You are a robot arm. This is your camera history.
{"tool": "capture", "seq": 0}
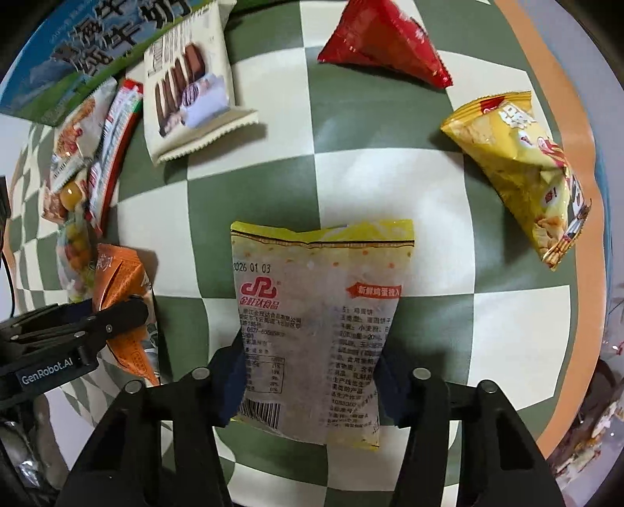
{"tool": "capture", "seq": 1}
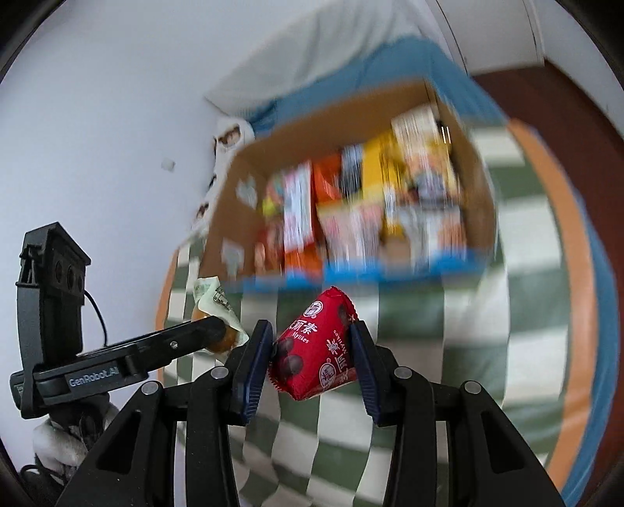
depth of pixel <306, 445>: 30.1 centimeters.
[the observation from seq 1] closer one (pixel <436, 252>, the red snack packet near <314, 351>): The red snack packet near <314, 351>.
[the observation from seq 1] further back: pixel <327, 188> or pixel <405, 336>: Pixel <327, 188>.
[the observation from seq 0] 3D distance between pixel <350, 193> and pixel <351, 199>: 0.3 centimeters.
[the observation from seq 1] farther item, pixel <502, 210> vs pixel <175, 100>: Pixel <175, 100>.
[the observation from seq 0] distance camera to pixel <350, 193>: 11.1 centimeters.
